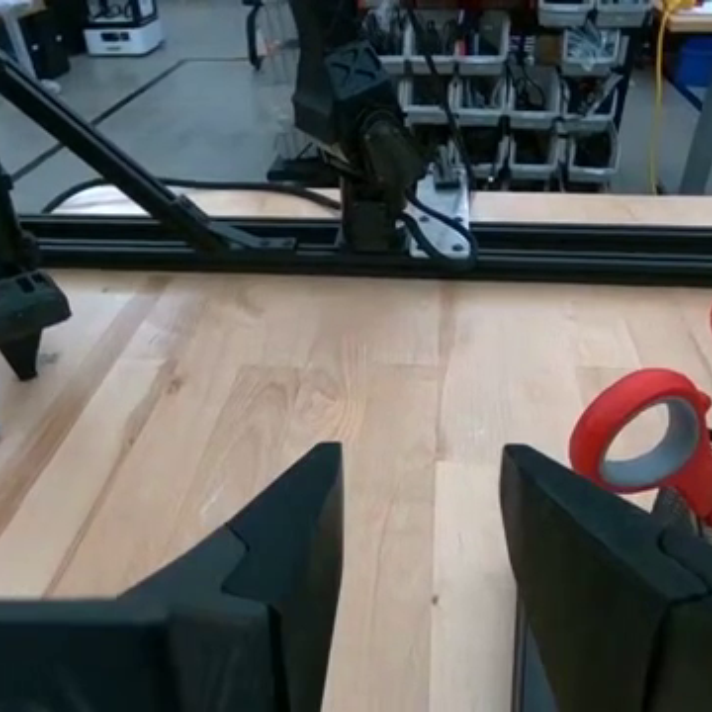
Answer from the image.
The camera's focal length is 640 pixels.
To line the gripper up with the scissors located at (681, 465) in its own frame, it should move 8.3 centimetres to the right and 3.9 centimetres down.
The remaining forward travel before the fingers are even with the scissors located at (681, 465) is 6.7 centimetres.
